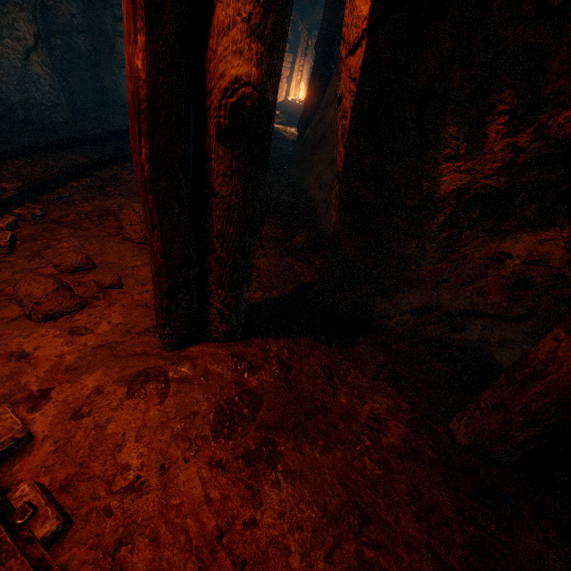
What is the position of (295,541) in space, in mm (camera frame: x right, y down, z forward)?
(43, 1060, 1184)

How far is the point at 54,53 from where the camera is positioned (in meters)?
5.24

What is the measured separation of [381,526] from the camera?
1.25m

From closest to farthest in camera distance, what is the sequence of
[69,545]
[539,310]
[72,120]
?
[69,545] → [539,310] → [72,120]

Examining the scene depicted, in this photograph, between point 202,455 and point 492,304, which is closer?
point 202,455

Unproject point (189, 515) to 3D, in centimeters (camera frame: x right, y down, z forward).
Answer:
(-40, 96, 119)

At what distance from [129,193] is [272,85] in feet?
9.68

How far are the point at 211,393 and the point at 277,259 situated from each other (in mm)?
1659

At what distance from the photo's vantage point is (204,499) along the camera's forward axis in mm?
1246

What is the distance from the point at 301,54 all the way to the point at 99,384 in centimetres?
1423

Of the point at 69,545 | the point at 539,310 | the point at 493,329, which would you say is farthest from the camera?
the point at 493,329

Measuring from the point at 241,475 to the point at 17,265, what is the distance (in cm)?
223

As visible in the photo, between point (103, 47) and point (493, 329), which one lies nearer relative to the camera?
point (493, 329)

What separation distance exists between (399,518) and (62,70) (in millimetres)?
8133

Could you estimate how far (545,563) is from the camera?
1.20 metres

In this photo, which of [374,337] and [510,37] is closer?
[510,37]

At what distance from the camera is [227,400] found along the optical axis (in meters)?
1.55

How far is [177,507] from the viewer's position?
3.92ft

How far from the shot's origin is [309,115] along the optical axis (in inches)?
216

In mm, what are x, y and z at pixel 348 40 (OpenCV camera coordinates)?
(380, -1481, 1727)

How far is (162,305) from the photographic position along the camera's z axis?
4.87 feet

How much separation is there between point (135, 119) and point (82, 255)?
158 cm

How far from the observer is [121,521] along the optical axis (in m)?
1.14
